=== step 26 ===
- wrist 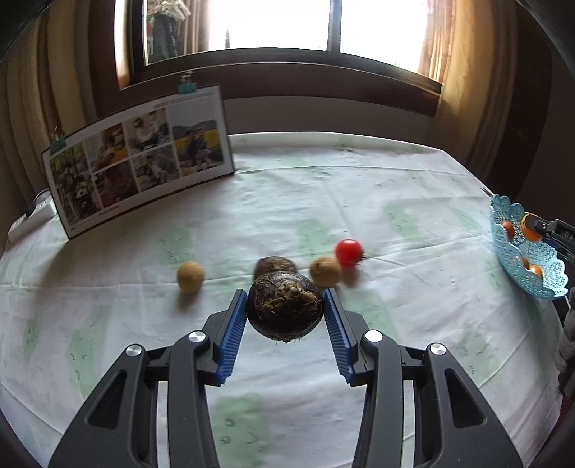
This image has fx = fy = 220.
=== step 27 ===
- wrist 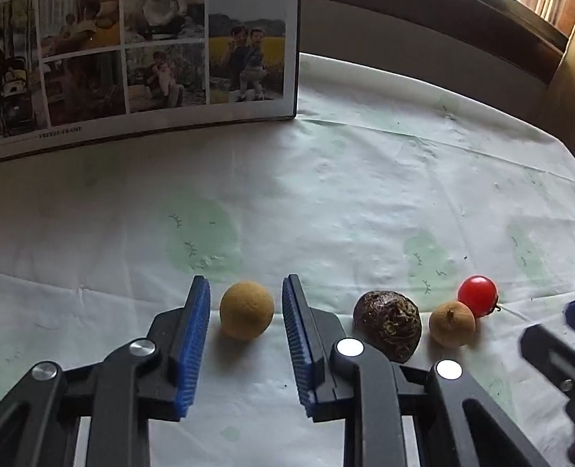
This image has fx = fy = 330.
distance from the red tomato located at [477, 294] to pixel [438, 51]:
644 mm
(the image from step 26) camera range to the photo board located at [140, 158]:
240 mm
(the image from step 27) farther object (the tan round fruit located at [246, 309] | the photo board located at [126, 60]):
The photo board
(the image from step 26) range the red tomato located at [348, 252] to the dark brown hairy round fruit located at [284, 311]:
113 mm
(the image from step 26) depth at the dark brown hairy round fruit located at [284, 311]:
102 mm
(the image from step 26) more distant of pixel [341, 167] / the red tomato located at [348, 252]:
Pixel [341, 167]
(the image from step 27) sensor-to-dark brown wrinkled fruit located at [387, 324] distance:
153 mm
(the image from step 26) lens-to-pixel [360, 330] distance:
79 mm
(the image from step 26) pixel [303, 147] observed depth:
391 mm
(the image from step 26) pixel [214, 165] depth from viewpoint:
302 mm
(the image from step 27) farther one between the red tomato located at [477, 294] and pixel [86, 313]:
The red tomato located at [477, 294]
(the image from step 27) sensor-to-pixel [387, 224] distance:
226 mm
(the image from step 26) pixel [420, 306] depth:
173 mm
